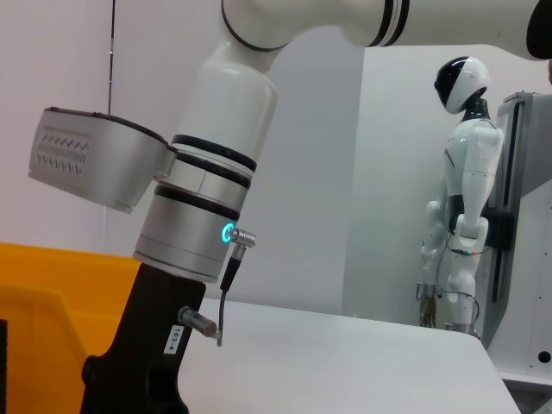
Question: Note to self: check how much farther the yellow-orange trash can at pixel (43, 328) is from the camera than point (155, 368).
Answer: roughly 7.2 centimetres

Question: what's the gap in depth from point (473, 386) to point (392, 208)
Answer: roughly 172.9 centimetres

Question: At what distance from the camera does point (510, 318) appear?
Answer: roughly 185.3 centimetres

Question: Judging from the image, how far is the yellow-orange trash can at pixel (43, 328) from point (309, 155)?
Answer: roughly 50.2 centimetres

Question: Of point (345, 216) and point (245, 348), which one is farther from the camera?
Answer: point (345, 216)

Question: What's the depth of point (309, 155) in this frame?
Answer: roughly 81.0 centimetres

